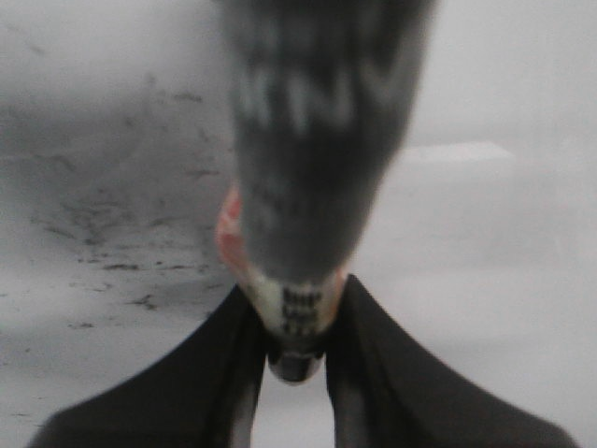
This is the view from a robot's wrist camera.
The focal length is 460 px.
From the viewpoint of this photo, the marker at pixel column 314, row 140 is 9 centimeters away.
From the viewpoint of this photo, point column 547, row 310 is 14 centimeters away.
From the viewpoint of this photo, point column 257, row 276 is 11 centimeters away.
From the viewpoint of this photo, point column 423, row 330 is 14 centimeters away.
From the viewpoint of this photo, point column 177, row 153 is 9 centimeters away.
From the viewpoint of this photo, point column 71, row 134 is 9 centimeters away.
